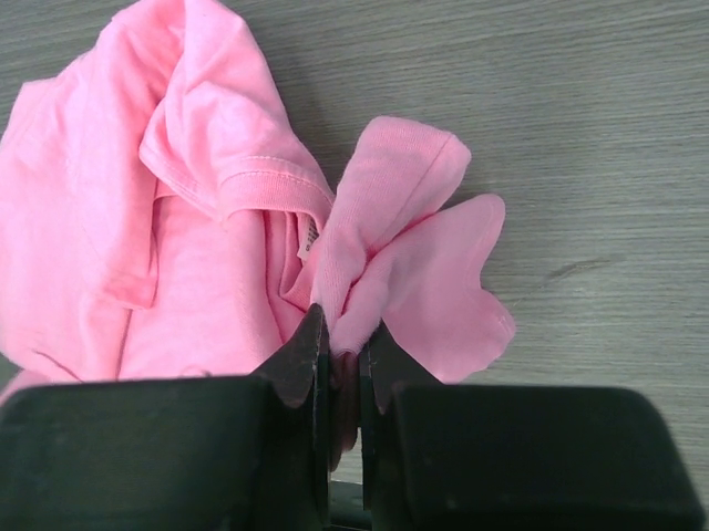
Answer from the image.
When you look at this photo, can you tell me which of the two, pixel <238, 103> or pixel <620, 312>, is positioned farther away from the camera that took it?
pixel <620, 312>

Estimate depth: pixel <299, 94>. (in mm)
282

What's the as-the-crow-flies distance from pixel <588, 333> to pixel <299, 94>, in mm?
230

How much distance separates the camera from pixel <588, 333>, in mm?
248

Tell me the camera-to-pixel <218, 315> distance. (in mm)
304

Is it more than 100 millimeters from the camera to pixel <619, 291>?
yes

